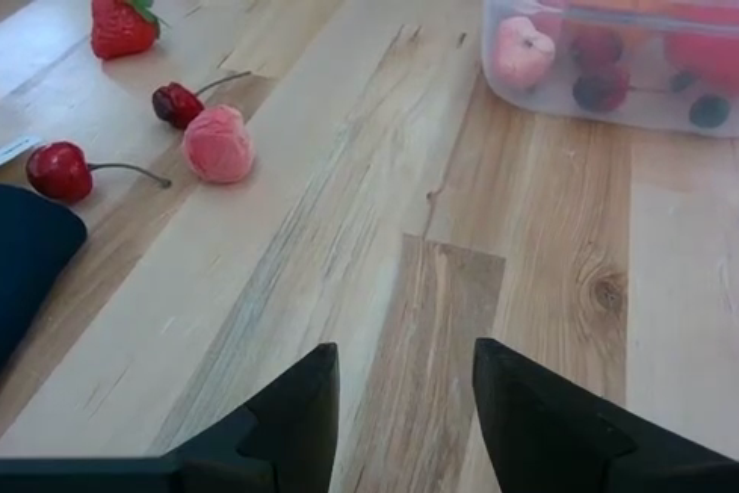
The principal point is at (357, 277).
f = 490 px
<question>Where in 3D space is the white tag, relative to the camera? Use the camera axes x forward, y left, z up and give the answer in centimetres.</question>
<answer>(20.9, 15.4, 5.2)</answer>
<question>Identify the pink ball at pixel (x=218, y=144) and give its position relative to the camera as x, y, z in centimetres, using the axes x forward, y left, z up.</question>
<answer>(19.6, 5.6, 5.3)</answer>
